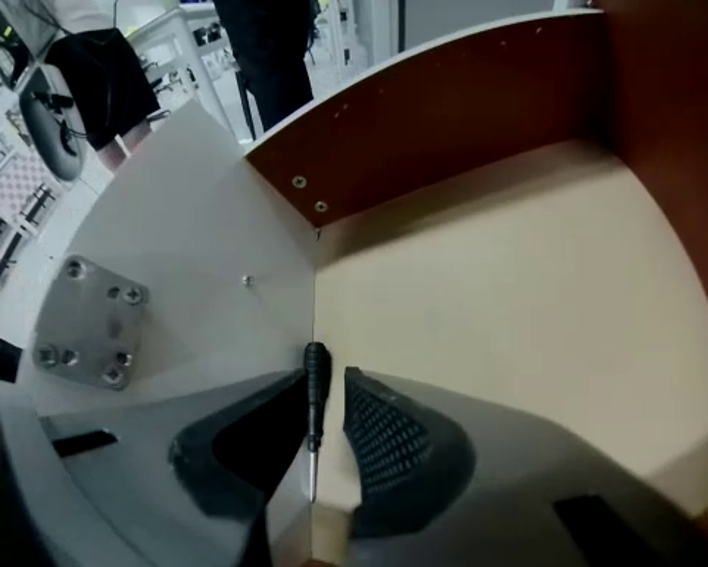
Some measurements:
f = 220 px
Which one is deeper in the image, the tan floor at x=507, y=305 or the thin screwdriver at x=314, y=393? thin screwdriver
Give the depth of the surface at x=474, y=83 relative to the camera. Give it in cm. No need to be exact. 10
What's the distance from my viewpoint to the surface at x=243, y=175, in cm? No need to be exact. 14
